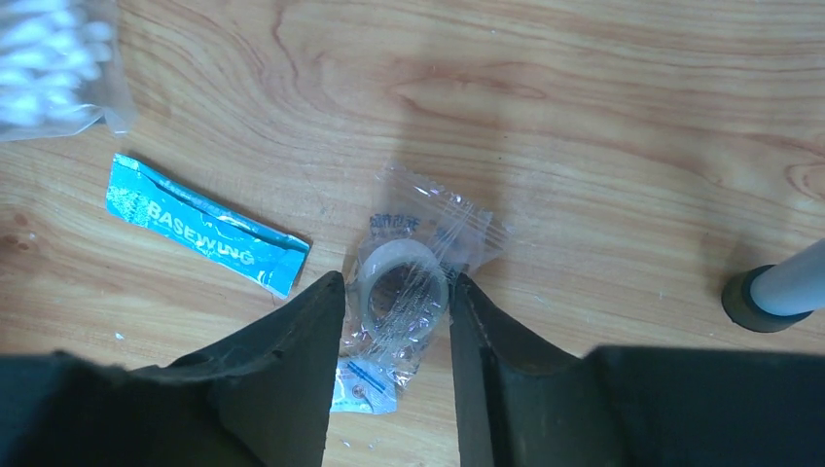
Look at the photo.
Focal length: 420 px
Prompt: If I'm looking through this camera, how far away is the teal-topped packet @ (x=150, y=201) (cm)? Tell me briefly.
Response: Around 15.1 centimetres.

Prompt: Sanity check: how long is the teal-topped packet @ (x=150, y=201) really (cm)? Tell me briefly.
Response: 7.5 centimetres, roughly.

